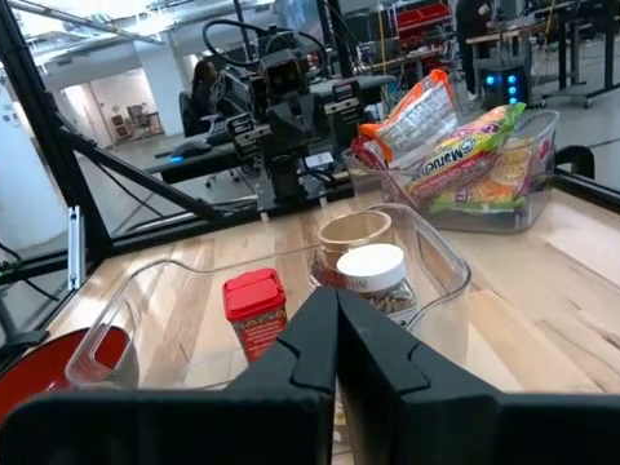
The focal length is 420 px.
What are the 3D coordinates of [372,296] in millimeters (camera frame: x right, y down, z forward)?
(39, 40, 267)

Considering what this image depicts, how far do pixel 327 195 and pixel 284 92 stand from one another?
230 mm

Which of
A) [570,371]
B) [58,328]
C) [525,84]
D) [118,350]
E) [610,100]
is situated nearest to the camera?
[570,371]

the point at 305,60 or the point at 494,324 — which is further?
the point at 305,60

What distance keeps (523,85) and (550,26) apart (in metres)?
0.642

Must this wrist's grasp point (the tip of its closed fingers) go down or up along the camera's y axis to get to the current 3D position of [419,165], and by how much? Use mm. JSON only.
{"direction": "up", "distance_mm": 106}

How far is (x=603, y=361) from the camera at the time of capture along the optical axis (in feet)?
0.991

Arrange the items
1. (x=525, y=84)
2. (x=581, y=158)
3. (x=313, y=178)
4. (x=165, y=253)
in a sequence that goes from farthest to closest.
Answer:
(x=525, y=84), (x=313, y=178), (x=165, y=253), (x=581, y=158)

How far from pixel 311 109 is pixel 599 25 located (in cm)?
540.1

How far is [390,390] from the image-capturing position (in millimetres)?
62

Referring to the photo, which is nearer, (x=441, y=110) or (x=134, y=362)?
(x=134, y=362)

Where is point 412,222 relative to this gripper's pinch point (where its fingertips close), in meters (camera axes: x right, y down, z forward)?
(0.078, -0.027, 0.243)

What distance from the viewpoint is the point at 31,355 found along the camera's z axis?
35.8 centimetres

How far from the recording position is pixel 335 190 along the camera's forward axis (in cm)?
76.2

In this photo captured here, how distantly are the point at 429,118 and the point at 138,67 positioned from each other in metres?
4.453

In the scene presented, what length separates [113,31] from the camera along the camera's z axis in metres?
4.116

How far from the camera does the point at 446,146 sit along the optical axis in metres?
0.520

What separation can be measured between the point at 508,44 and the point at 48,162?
17.320ft

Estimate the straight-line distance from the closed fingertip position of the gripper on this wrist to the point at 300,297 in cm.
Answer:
37.3

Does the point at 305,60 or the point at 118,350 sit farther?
the point at 305,60

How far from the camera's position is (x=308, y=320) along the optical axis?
8.3 centimetres

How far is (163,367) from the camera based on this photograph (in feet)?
1.343

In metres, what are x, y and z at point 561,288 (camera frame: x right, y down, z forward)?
(0.230, 0.051, 0.388)

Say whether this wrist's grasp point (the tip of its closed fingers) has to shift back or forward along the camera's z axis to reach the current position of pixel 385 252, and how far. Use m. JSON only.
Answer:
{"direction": "forward", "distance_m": 0.174}

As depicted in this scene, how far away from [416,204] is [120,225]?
58.9 centimetres

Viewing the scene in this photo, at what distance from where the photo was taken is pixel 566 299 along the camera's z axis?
373mm

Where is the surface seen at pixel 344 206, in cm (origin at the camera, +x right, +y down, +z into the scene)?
(5.9, -4.6, 73.2)
